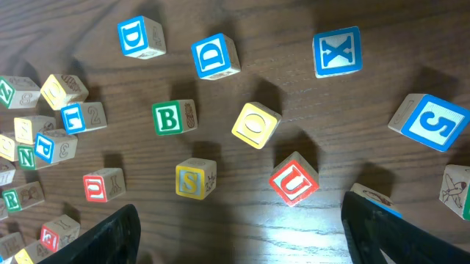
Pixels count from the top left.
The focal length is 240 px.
Which direction, left or right as seen in the image, should the red-faced block at (294, 183) be nudged to get it closer to the yellow block at (189, 175)? Answer in JSON.
=> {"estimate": "left"}
Would shifting the red-faced block at (294, 183) to the right, in the camera's view, reduce its clearance from the yellow block at (189, 175)? Answer in JSON.
=> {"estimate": "no"}
